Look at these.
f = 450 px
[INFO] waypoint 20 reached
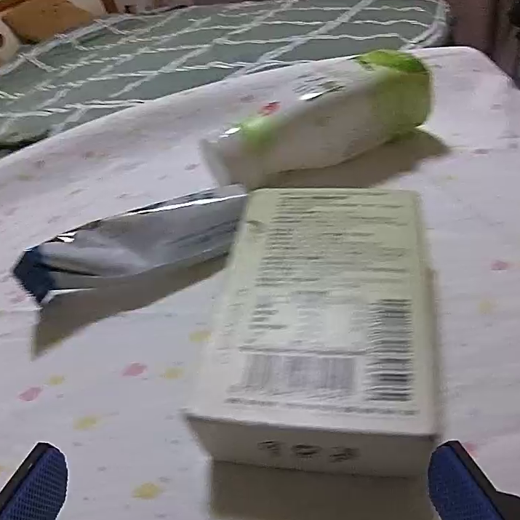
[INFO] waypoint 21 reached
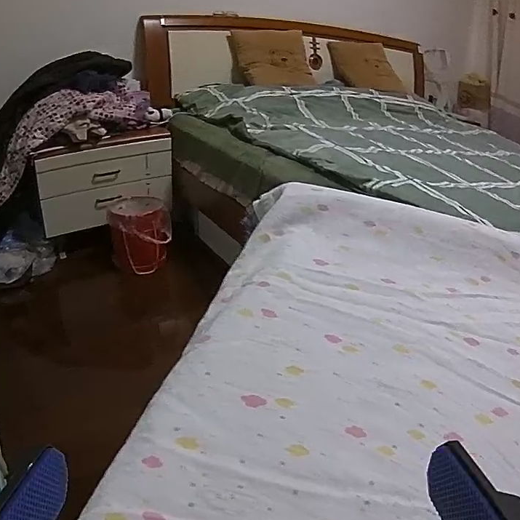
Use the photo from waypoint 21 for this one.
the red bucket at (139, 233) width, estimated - 23.8 centimetres
